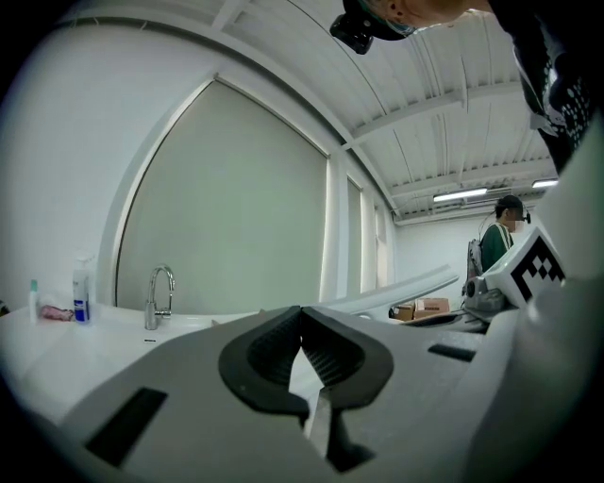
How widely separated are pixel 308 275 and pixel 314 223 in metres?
0.533

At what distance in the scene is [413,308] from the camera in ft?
5.999

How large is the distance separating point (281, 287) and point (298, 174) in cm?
106.5

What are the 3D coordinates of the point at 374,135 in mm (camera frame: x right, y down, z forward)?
(937, -1364, 1483)

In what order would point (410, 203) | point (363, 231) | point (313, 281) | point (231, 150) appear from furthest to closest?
point (410, 203)
point (363, 231)
point (313, 281)
point (231, 150)

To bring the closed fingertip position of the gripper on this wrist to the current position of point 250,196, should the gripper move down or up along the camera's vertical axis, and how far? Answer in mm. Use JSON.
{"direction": "up", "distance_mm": 368}

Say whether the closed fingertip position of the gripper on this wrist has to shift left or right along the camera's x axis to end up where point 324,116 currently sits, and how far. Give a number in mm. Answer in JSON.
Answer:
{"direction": "right", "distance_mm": 252}

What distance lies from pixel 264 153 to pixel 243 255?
2.824 feet

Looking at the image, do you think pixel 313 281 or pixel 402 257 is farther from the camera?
pixel 402 257

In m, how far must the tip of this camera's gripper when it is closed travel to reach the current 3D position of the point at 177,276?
0.841

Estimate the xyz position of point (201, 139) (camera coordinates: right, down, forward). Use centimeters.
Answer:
(-67.2, -67.9, 71.5)

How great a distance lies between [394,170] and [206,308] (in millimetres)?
3203

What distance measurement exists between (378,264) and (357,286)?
0.928m

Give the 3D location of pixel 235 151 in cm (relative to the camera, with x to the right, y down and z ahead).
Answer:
(-48.9, -65.7, 89.5)

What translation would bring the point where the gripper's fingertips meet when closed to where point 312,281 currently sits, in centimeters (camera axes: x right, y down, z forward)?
(9.8, 34.5, 122.6)

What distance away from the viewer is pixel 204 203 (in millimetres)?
743

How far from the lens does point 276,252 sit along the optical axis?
107.7 cm

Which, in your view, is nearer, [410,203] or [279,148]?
[279,148]

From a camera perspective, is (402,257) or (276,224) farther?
(402,257)

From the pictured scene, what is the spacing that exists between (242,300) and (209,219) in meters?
0.550

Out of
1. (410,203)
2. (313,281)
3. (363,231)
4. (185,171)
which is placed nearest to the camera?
(185,171)

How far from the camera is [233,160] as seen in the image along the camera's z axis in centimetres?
88.5

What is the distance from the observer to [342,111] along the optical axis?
55.04 inches

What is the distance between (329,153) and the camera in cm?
174.7

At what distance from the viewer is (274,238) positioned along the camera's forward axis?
1.079m

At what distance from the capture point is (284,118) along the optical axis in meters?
1.227

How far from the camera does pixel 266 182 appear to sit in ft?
3.525
